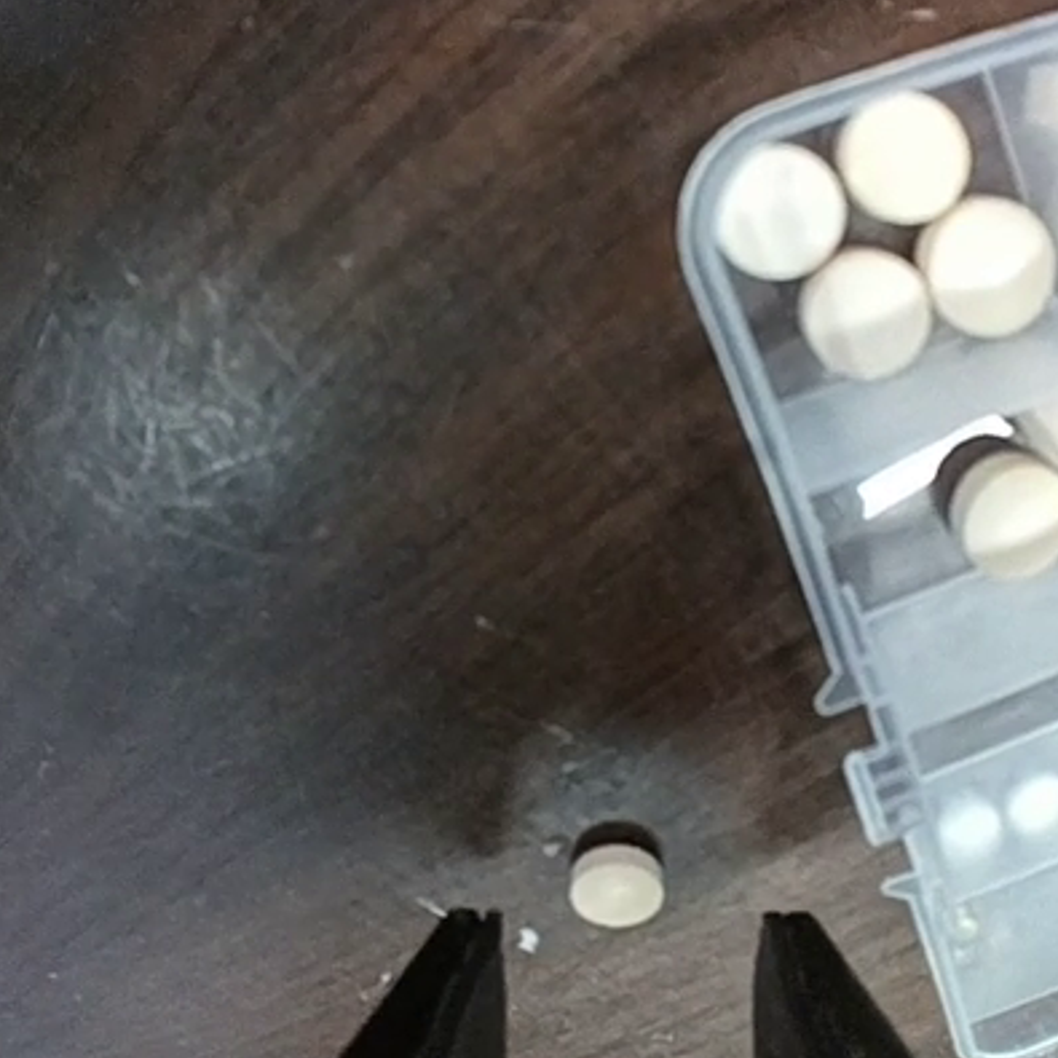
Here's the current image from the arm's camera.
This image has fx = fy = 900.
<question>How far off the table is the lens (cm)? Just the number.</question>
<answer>8.0</answer>
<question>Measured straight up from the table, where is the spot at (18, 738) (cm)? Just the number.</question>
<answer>0.0</answer>
